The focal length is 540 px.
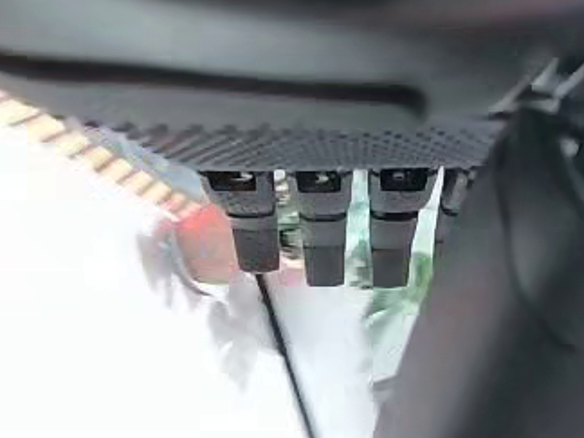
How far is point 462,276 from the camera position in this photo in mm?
60

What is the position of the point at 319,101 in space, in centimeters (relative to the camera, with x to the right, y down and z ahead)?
(0.3, -1.2, 5.9)

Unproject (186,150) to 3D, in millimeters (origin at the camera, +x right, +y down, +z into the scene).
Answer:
(-15, -9, 83)

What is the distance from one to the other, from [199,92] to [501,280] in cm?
3.6

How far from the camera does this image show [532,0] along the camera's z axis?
44 mm

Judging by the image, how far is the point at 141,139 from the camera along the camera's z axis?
3.08 inches

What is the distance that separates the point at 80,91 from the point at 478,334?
49 millimetres

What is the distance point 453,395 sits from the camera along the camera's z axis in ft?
0.190

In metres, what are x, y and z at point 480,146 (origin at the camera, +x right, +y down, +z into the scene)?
(0.024, -0.009, 0.070)

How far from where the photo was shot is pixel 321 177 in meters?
0.138

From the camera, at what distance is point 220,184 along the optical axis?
0.439 ft

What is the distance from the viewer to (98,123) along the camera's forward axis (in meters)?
0.070

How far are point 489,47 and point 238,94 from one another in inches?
0.98

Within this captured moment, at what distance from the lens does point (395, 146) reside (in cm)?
7.3

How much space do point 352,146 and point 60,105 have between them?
3.5 centimetres

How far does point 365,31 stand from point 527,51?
0.014m

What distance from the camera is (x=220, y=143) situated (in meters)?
0.077

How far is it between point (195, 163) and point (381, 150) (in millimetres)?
30
